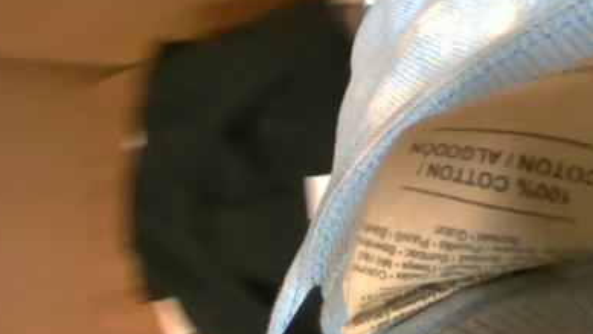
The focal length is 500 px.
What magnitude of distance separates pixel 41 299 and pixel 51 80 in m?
0.255

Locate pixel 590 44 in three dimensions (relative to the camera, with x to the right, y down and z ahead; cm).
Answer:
(4.2, -1.8, 6.5)

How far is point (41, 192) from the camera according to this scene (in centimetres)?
61.6

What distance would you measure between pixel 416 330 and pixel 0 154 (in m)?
0.621

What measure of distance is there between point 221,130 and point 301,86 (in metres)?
0.064

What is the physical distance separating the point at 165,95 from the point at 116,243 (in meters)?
0.315

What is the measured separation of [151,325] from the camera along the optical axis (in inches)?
22.32

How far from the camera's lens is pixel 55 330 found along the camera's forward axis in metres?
0.605

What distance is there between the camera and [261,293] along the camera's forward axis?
1.061 ft

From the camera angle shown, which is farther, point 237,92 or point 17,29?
point 17,29

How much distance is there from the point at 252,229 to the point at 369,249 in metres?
0.262

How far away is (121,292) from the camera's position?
0.607 meters

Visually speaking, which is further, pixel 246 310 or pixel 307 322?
pixel 246 310

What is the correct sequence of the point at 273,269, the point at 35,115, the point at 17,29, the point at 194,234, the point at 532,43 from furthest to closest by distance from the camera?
the point at 35,115 → the point at 17,29 → the point at 194,234 → the point at 273,269 → the point at 532,43

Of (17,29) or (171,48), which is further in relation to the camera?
(17,29)

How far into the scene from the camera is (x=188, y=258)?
359 mm

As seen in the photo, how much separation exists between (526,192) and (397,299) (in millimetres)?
23

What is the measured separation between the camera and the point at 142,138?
0.376 metres

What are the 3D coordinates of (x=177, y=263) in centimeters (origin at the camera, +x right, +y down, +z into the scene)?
(-8.1, 6.7, 36.5)

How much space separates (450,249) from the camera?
0.066 metres

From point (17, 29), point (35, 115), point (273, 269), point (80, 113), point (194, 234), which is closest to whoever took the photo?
point (273, 269)

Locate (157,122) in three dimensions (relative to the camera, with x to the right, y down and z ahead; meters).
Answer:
(-0.096, -0.032, 0.365)

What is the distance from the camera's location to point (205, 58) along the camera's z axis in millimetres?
339
